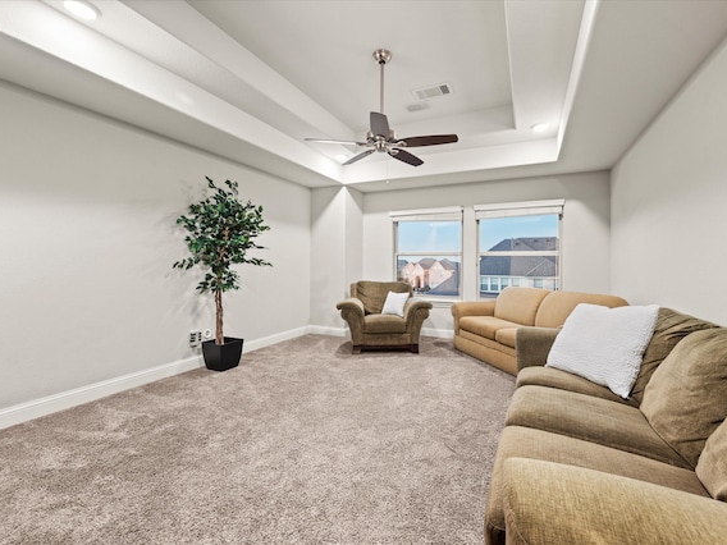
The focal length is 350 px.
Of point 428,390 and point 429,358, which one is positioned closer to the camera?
point 428,390

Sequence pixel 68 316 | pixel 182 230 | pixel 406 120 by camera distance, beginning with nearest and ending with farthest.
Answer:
pixel 68 316 < pixel 182 230 < pixel 406 120

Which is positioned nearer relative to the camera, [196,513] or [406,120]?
[196,513]

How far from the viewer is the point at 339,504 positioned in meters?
1.65

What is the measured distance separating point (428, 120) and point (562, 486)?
4507 millimetres

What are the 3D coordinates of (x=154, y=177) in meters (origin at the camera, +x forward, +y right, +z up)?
(3.51, -2.00, 0.92)

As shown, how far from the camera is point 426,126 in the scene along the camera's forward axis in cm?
453

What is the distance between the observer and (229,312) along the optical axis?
435cm

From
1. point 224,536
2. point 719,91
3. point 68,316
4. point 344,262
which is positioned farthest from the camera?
point 344,262

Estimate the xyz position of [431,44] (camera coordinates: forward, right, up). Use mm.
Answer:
(3005, 597, 1963)

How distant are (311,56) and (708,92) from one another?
293 centimetres

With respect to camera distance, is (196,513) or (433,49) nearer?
(196,513)

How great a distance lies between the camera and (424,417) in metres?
2.56

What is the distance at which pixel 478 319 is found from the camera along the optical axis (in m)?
4.24

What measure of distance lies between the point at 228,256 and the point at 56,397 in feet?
5.77

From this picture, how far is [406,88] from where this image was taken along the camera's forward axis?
376 cm

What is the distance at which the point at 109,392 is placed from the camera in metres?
3.12

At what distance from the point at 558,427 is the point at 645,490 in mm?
773

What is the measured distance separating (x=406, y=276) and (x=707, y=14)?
4569mm

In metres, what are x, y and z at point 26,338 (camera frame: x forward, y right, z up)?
(2.69, -2.43, -0.48)

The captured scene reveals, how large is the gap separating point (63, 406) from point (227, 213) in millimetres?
2069

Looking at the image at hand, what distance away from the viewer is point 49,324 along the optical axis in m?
2.80

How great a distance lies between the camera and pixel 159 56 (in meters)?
2.69
